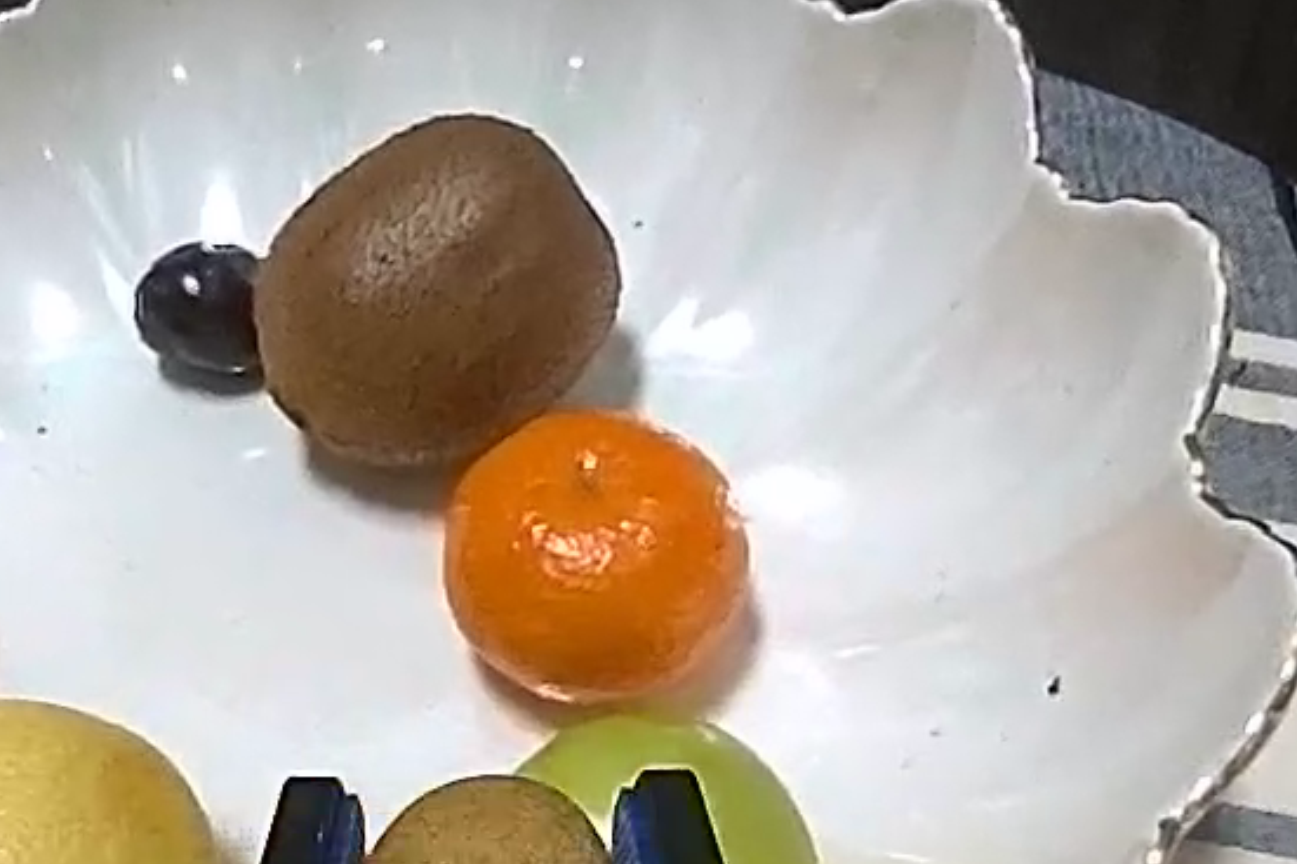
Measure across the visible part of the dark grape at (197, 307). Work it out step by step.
True span ~ 2.8 cm
Edge pixels: (197, 243), (197, 389)
Span in pixels = 389 - 243 = 146 px
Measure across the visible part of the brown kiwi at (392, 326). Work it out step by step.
True span ~ 6.2 cm
Edge pixels: (283, 407), (581, 189)
Span in pixels = sqrt((581 - 283)**2 + (407 - 189)**2) = 369 px
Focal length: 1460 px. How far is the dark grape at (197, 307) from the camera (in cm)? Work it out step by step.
Depth = focal length * true span / span in pixels = 1460 * 2.8 / 146 = 28.0 cm
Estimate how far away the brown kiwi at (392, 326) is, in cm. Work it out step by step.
Depth = focal length * true span / span in pixels = 1460 * 6.2 / 369 = 24.5 cm
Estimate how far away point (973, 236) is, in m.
0.24
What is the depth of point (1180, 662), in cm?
17.5
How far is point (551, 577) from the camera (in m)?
0.21
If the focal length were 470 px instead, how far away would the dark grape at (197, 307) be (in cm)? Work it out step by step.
Depth = focal length * true span / span in pixels = 470 * 2.8 / 146 = 9.0 cm
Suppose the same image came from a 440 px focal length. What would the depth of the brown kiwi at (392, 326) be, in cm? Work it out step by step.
Depth = focal length * true span / span in pixels = 440 * 6.2 / 369 = 7.4 cm
